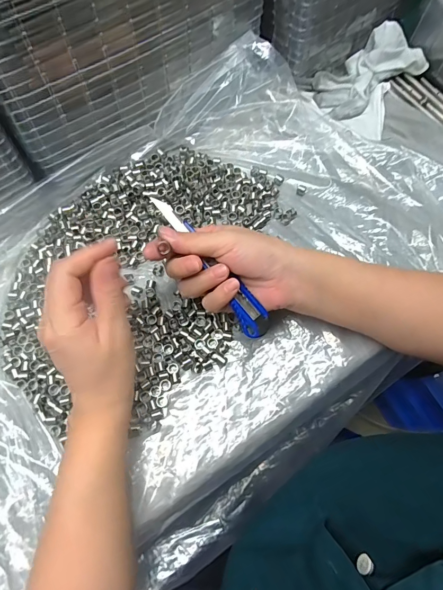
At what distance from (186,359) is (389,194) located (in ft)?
0.903

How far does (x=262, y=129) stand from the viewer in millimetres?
426

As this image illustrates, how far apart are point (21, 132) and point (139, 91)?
0.118 metres

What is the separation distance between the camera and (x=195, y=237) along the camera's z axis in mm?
279

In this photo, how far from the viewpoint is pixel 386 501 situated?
231 millimetres

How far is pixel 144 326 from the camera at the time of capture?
0.346m

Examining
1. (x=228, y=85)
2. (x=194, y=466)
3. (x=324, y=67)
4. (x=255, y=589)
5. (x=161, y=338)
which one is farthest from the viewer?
(x=324, y=67)

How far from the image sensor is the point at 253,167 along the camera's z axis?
41.4 centimetres

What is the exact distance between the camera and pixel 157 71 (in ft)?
1.152

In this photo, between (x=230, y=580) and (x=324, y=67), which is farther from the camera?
(x=324, y=67)

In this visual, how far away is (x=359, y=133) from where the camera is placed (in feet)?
1.399

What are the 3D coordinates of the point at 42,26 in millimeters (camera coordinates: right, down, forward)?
(-132, -198, 263)

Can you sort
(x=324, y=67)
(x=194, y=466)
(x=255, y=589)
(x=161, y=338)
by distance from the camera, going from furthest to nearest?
(x=324, y=67)
(x=161, y=338)
(x=194, y=466)
(x=255, y=589)

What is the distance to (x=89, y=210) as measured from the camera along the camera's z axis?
1.262 feet

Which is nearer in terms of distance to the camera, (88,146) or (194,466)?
(194,466)

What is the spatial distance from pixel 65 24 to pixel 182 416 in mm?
329

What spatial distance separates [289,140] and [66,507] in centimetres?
41.2

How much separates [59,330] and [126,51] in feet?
0.845

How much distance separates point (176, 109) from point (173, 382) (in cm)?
28.8

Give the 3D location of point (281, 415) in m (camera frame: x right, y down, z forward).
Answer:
(0.054, 0.108, 0.321)

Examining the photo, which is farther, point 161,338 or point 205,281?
point 161,338

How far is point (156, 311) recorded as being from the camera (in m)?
0.352

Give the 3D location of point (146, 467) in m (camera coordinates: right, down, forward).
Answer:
(-0.064, 0.147, 0.304)
